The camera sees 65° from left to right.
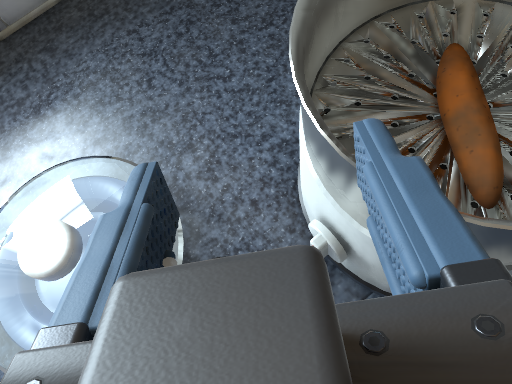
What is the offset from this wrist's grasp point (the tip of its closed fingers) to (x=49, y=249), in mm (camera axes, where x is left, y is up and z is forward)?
(188, -60, 204)

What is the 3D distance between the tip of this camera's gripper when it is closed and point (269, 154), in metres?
0.285

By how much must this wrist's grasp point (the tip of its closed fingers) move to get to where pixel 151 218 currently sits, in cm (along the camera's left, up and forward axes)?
(3.5, -1.7, -2.8)

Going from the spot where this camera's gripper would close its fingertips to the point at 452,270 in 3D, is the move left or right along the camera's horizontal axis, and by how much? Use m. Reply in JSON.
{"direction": "right", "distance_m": 0.039}

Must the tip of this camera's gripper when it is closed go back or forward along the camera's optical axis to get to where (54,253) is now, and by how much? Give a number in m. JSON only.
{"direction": "forward", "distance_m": 0.201}

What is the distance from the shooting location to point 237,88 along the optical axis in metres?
0.482

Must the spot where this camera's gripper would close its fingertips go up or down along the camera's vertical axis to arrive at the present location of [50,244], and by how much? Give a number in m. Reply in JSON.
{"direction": "down", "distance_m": 0.056}

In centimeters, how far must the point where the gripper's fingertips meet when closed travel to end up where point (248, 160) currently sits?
28.6

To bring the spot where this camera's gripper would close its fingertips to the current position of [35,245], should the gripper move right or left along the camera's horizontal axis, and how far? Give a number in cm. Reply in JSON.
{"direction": "left", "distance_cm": 20.3}

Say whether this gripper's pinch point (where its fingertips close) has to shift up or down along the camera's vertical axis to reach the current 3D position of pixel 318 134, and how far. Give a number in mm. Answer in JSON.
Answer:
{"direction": "up", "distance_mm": 24}

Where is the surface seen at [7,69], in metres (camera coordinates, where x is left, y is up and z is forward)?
(0.349, 0.172, 0.563)

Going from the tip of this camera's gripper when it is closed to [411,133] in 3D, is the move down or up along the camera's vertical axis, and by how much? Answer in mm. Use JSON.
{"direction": "up", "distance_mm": 33}

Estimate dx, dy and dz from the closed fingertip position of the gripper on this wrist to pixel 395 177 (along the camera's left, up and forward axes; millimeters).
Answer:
(-38, -4, -45)

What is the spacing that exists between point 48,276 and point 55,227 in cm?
4.4

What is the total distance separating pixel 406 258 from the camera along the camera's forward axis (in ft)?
0.302

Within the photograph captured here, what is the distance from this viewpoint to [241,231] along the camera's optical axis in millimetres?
412

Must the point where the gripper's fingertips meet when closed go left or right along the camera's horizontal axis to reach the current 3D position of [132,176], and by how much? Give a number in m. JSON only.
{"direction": "left", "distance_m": 0.047}

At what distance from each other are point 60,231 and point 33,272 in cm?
4.1

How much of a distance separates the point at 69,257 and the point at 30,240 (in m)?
0.044

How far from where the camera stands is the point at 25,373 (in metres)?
0.075
